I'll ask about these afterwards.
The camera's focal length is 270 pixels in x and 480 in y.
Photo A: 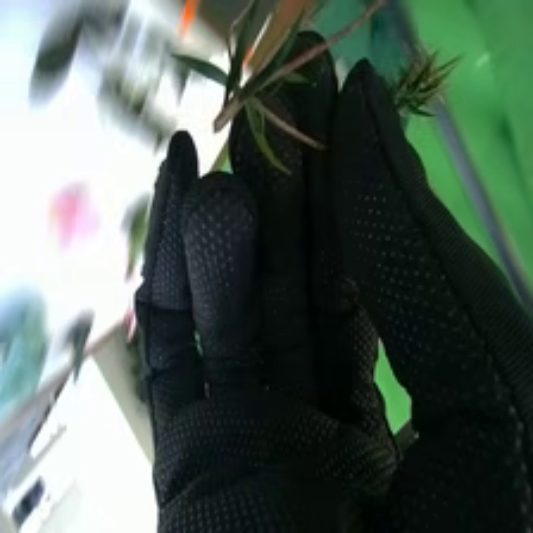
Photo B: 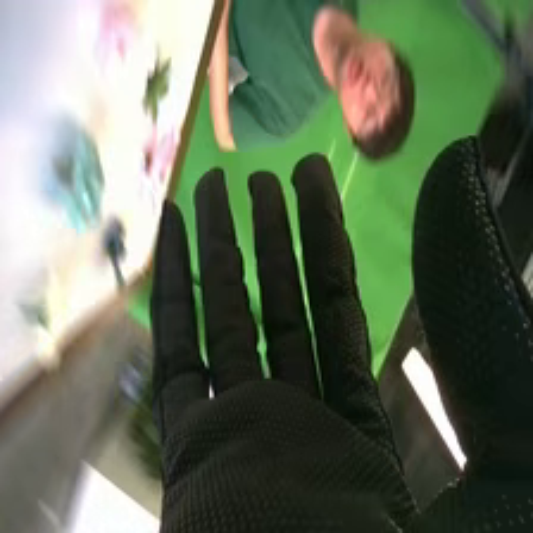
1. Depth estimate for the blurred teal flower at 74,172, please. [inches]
7.6 in
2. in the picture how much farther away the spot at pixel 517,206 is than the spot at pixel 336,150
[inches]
36.2 in
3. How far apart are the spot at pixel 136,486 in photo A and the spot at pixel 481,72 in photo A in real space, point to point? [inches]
138.3 in
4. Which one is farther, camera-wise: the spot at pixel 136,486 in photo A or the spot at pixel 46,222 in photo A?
the spot at pixel 136,486 in photo A
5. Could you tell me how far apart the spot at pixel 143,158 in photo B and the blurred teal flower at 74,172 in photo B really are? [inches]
5.4 in
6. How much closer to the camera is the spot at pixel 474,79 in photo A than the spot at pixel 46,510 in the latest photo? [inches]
39.0 in
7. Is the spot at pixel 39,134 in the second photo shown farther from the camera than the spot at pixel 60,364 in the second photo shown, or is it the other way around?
the spot at pixel 60,364 in the second photo shown
